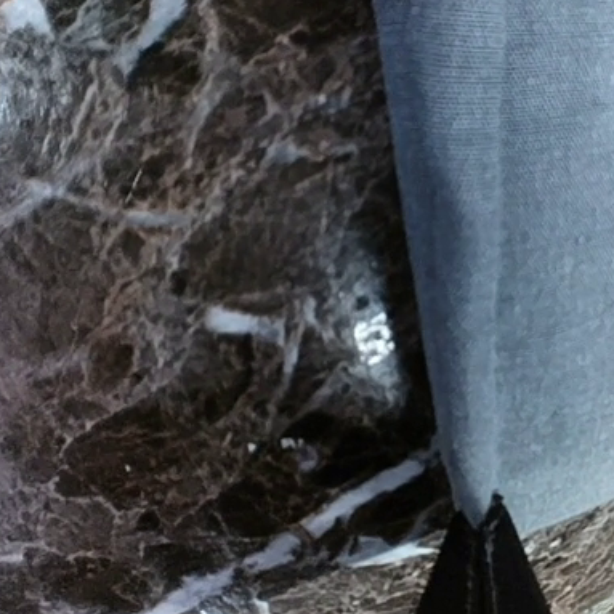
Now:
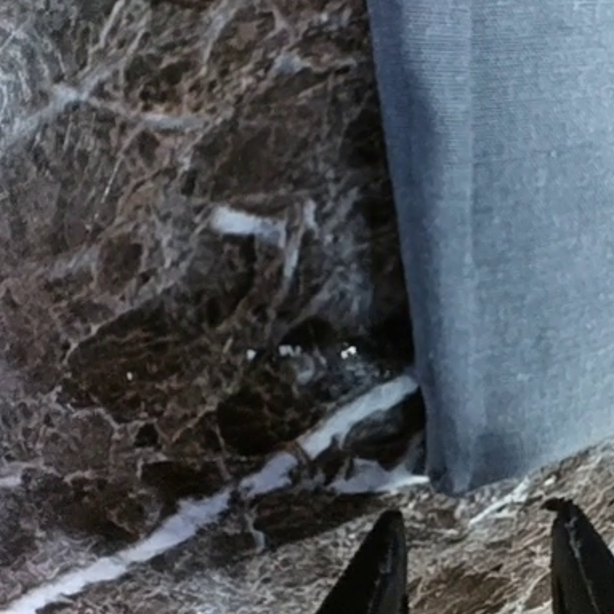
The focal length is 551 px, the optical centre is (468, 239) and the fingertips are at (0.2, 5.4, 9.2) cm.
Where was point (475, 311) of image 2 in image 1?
[495, 396]
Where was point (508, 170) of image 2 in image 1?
[533, 259]
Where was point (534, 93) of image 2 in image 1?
[564, 178]
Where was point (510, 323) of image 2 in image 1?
[526, 401]
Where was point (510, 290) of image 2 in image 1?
[528, 374]
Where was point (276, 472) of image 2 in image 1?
[280, 551]
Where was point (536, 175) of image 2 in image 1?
[561, 262]
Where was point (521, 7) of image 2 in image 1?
[554, 84]
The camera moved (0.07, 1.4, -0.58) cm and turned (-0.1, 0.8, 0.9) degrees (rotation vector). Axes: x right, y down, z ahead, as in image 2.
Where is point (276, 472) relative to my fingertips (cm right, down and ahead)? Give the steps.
In image 1: (280, 551)
Lens distortion: too large to triangulate
Estimated depth ≈ 8.8 cm
Right of the camera ≈ -3.4 cm
Down from the camera ≈ 4.1 cm
From the fingertips = (right, down, depth) - fingertips = (-3.4, 4.1, 8.8) - (0.2, 5.4, 9.2) = (-3.6, -1.3, -0.4) cm
Between the fingers? maybe
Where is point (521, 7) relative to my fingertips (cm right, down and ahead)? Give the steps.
In image 1: (554, 84)
Lens distortion: too large to triangulate
Estimated depth ≈ 7.2 cm
Right of the camera ≈ 0.8 cm
Down from the camera ≈ -3.3 cm
From the fingertips = (right, down, depth) - fingertips = (0.8, -3.3, 7.2) - (0.2, 5.4, 9.2) = (0.6, -8.7, -2.0) cm
Between the fingers? no
